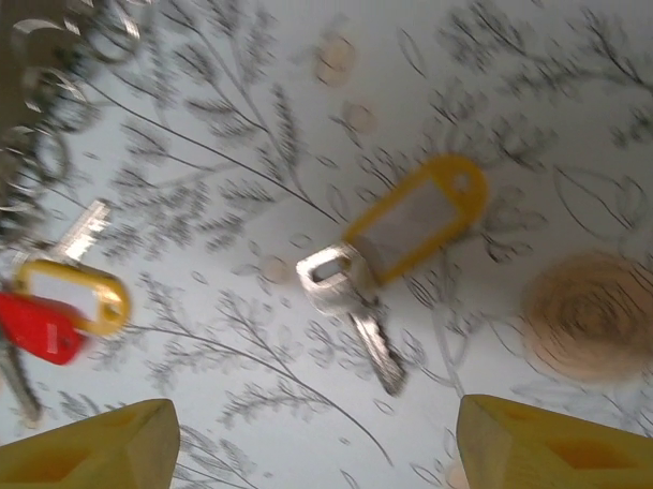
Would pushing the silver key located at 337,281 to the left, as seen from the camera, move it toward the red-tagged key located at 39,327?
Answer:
yes
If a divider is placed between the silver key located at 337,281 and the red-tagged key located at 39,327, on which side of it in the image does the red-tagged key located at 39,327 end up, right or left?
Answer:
left
